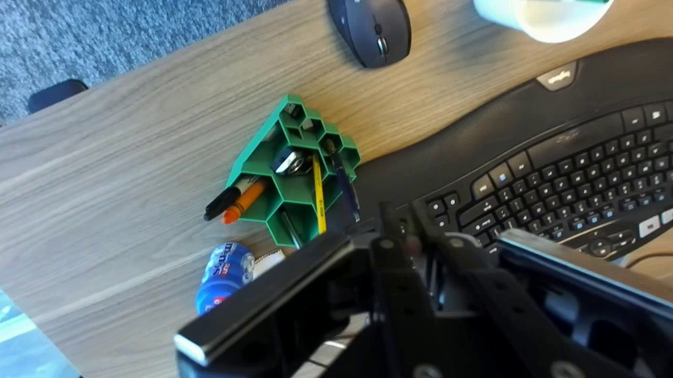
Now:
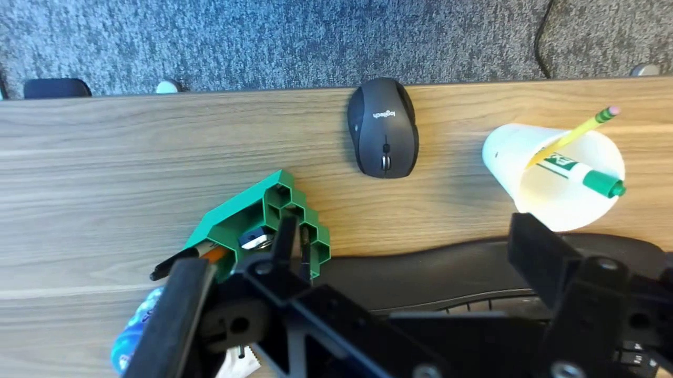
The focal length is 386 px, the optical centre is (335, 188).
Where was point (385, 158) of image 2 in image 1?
[380, 41]
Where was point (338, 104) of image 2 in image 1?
[318, 6]
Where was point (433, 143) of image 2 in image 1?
[422, 13]
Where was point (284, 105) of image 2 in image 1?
[267, 28]
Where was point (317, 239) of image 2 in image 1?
[344, 145]
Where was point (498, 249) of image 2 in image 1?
[520, 95]
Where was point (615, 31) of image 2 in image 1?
out of view
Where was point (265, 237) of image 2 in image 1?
[294, 155]
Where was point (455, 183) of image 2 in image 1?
[456, 47]
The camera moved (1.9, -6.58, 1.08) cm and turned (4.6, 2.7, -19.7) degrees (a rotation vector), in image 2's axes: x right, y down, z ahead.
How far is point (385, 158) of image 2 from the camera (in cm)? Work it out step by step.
Same point in image 1: (380, 41)
Lens distortion: small
Corrected for the turn = (380, 41) rotated by (-4.6, -2.7, 19.7) degrees = (401, 96)
Shift in y = 96 − 158 = -62 px
Pixels from centre = 96 − 188 = -92 px
Depth = (focal length × move down − pixels from centre × move ahead) ÷ shift = (386 × (-6.58) − (-92) × 1.08) ÷ (-62) = (-2539.88 − (-99.36)) ÷ (-62) = -2440.52 ÷ (-62) = 39.4 cm
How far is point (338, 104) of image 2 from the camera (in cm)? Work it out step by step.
Same point in image 1: (318, 6)
Lens distortion: small
Corrected for the turn = (318, 6) rotated by (-4.6, -2.7, 19.7) degrees = (356, 44)
Shift in y = 44 − 104 = -60 px
Pixels from centre = 44 − 188 = -144 px
Depth = (focal length × move down − pixels from centre × move ahead) ÷ shift = (386 × (-6.58) − (-144) × 1.08) ÷ (-60) = (-2539.88 − (-155.52)) ÷ (-60) = -2384.36 ÷ (-60) = 39.7 cm
